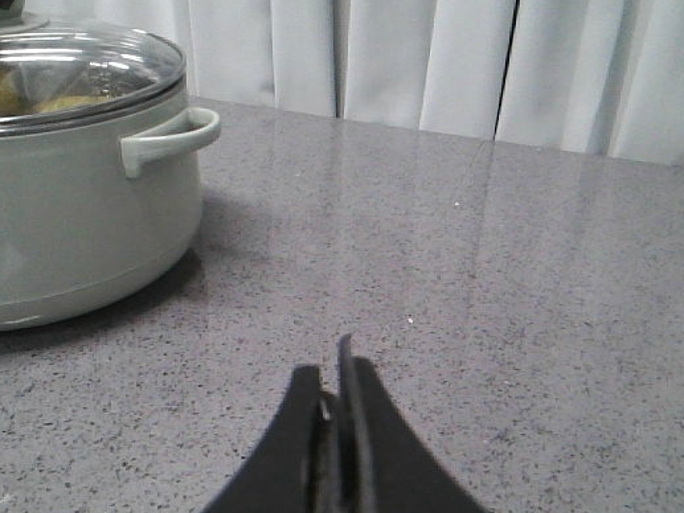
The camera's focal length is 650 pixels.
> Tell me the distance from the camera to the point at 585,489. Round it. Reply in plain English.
Roughly 0.32 m from the viewpoint.
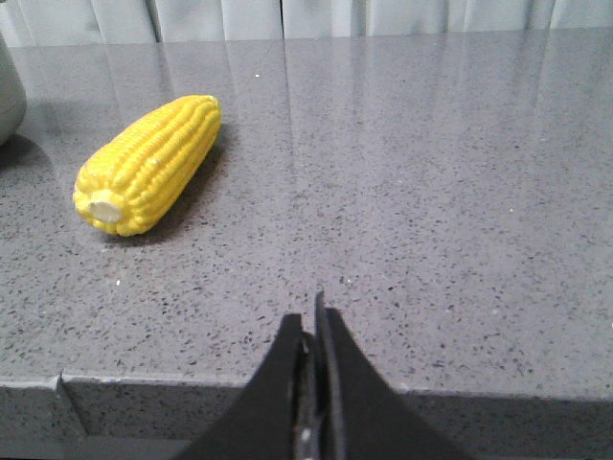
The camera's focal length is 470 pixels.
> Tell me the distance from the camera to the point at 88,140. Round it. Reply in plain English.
Roughly 0.41 m from the viewpoint.
